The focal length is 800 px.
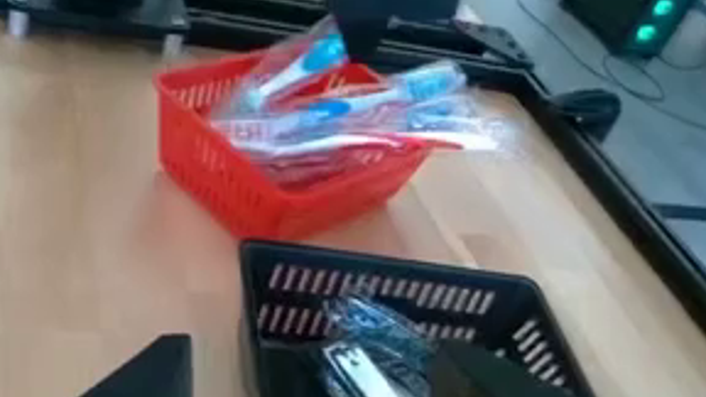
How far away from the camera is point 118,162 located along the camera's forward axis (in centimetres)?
44.3

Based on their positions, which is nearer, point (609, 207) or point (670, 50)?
point (609, 207)

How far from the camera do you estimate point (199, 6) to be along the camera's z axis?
62.0cm

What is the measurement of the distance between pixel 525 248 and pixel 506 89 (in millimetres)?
218

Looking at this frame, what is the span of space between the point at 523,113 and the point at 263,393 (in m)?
0.445

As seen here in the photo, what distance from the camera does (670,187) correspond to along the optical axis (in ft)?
8.906

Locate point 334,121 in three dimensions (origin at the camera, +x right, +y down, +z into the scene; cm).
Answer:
(-1.2, -4.2, 44.2)

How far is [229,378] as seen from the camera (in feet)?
1.165

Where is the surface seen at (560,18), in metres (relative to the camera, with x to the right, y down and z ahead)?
(0.897, -0.792, 3.697)

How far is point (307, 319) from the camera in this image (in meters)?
0.382

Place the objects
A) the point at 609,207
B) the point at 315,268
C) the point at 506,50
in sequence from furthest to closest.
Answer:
the point at 506,50 → the point at 609,207 → the point at 315,268

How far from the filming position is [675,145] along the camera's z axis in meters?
2.998

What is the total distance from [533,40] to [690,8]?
71.3cm

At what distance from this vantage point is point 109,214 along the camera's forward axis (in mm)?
408

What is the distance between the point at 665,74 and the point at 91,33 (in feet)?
10.996

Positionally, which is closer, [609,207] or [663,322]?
[663,322]

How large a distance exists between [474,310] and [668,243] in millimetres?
224

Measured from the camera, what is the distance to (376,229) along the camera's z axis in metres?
0.487

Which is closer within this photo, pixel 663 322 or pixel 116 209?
pixel 116 209

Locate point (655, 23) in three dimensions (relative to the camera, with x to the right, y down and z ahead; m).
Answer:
(1.248, -0.729, 3.549)

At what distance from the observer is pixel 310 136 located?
435 millimetres

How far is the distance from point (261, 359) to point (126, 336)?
0.075 meters

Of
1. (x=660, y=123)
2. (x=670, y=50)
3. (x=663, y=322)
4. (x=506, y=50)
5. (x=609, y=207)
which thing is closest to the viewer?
(x=663, y=322)
